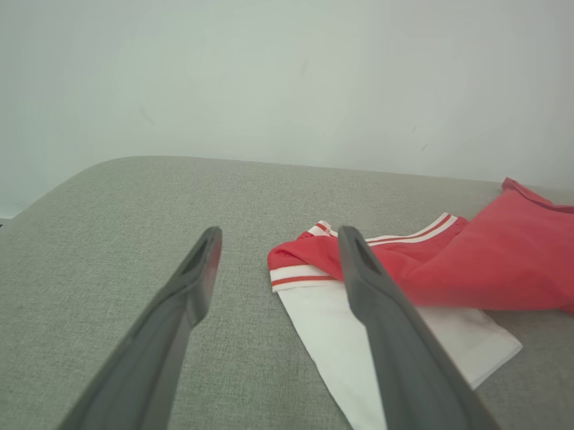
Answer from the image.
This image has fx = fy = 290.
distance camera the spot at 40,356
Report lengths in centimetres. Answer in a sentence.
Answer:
The z-distance from the camera to the spot at 40,356 is 17.2cm.
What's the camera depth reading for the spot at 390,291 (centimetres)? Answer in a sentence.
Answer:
The picture puts the spot at 390,291 at a depth of 7.7cm.
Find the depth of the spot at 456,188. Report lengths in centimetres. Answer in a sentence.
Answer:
The distance from the camera to the spot at 456,188 is 41.6cm.
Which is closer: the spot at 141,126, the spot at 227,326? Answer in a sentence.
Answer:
Looking at the spot at 141,126 and the spot at 227,326, the camera sits closer to the spot at 227,326.
